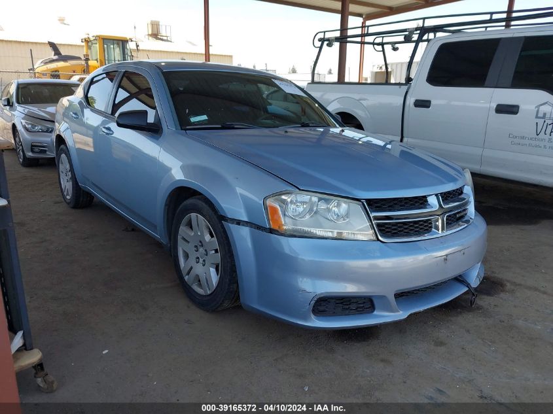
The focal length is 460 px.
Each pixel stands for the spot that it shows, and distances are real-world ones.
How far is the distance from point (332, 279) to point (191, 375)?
88 centimetres

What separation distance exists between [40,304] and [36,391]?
965mm

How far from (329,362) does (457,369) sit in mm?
675

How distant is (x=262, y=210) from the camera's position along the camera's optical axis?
94.4 inches

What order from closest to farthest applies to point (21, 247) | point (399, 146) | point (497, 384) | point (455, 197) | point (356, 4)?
point (497, 384), point (455, 197), point (399, 146), point (21, 247), point (356, 4)

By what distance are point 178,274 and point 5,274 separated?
120cm

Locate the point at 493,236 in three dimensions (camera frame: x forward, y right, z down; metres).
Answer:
(4.56, 2.13, 0.29)

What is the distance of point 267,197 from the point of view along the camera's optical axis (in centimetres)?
240

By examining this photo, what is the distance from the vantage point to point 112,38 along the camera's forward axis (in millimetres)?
19312

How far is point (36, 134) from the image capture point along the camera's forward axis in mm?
7391

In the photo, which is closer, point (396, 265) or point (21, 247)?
point (396, 265)

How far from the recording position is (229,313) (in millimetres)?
2992

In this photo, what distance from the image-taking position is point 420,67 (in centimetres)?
563

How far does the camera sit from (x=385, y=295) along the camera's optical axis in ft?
7.93

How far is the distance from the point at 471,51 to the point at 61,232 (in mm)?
4758

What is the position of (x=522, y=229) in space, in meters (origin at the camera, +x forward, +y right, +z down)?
(4.79, 2.54, 0.24)

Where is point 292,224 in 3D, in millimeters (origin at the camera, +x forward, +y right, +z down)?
(2371, 84, 87)

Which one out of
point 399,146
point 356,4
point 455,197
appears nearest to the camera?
point 455,197

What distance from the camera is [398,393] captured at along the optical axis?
7.48 feet

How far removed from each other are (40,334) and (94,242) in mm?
1600

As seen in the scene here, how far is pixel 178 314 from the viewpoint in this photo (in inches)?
117
